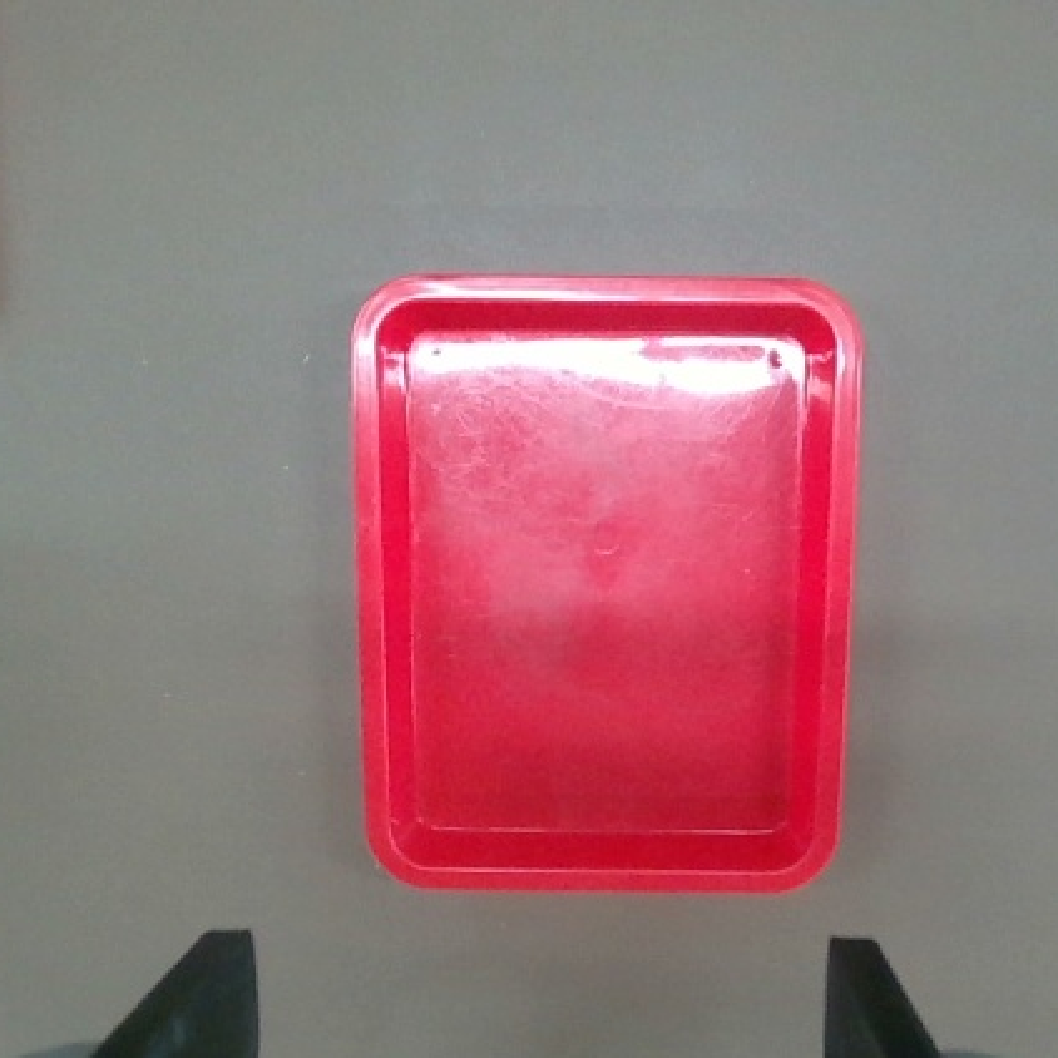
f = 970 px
Question: Grasp planning: width of the plain red tray near (x=605, y=465)? (Unit: millimetres) A rough figure will do.
Answer: 261

